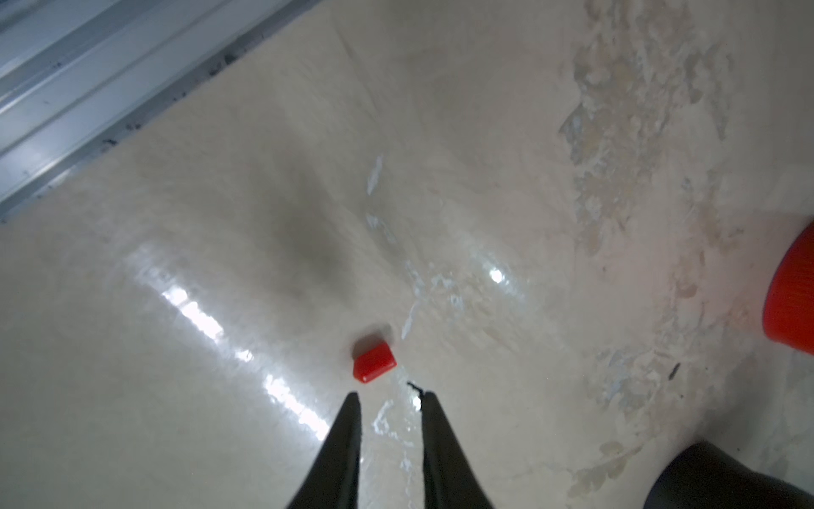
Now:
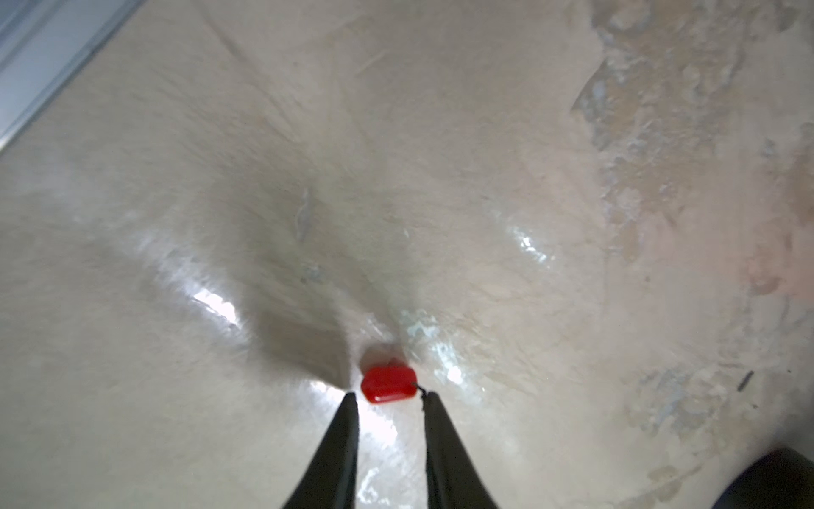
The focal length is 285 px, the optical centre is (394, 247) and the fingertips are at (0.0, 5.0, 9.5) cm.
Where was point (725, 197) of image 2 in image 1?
[657, 214]
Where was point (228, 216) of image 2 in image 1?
[324, 167]
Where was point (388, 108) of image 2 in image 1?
[440, 109]
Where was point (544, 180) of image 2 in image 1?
[537, 179]
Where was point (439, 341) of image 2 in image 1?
[452, 293]
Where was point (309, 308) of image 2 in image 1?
[365, 249]
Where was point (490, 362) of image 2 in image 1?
[488, 319]
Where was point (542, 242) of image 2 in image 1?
[533, 226]
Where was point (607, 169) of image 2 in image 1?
[579, 179]
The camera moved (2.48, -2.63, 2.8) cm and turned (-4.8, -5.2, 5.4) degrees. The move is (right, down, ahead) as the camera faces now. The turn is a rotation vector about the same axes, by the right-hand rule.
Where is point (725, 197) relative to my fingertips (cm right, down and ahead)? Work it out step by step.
Match in image 1: (657, 214)
Lens distortion: small
Without the rotation = (657, 214) rotated by (4.8, 5.2, -5.4) degrees = (709, 156)
Shift in y = 156 - 197 = -41 px
Pixels from centre = 156 - 247 = -91 px
Depth = (focal length * move down - pixels from centre * move ahead) / shift = (285 * (-2.63) - (-91) * 2.8) / (-41) = (-749.55 - (-254.8)) / (-41) = -494.75 / (-41) = 12.1 cm
Right of the camera = (x - centre x) * depth / focal length = (725 - 394) * 12.1 / 285 = 14.1 cm
Down from the camera = (y - centre y) * depth / focal length = (197 - 247) * 12.1 / 285 = -2.1 cm
From the fingertips = (right, down, depth) - fingertips = (14.1, -2.1, 12.1) - (0.0, 5.0, 9.5) = (14.1, -7.1, 2.6) cm
Between the fingers? no
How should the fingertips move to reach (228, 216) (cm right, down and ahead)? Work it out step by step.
Match in image 1: (324, 167)
Lens distortion: small
Without the rotation = (324, 167) rotated by (4.8, 5.2, -5.4) degrees = (341, 148)
Shift in x = 341 - 228 = 113 px
Pixels from centre = 341 - 394 = -53 px
Depth = (focal length * move right - pixels from centre * move ahead) / shift = (285 * 2.48 - (-53) * 2.8) / 113 = (706.8 - (-148.4)) / 113 = 855.2 / 113 = 7.6 cm
Right of the camera = (x - centre x) * depth / focal length = (228 - 394) * 7.6 / 285 = -4.4 cm
Down from the camera = (y - centre y) * depth / focal length = (216 - 247) * 7.6 / 285 = -0.8 cm
From the fingertips = (right, down, depth) - fingertips = (-4.4, -0.8, 7.6) - (0.0, 5.0, 9.5) = (-4.4, -5.8, -1.9) cm
Between the fingers? no
